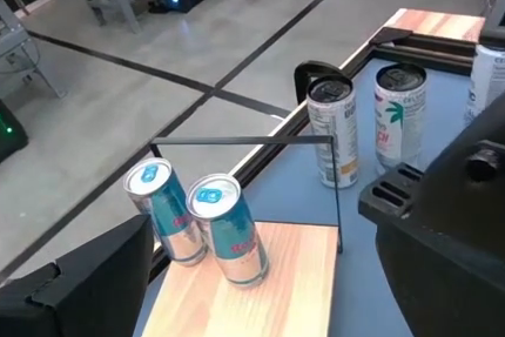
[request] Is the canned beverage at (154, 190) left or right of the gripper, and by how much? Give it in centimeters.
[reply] left 8.6 centimeters
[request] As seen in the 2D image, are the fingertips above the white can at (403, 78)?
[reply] no
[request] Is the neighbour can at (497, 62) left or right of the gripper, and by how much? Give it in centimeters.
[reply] right 28.8 centimeters
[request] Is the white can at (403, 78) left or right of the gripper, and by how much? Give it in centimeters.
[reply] right 18.4 centimeters
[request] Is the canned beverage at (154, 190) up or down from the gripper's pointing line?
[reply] down
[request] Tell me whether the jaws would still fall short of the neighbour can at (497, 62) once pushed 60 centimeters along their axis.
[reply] no
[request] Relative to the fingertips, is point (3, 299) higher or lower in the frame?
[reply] lower
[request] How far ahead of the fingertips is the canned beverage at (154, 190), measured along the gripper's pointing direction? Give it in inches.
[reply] approximately 9.7 inches
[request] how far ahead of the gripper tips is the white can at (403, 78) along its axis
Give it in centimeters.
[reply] approximately 34.2 centimeters
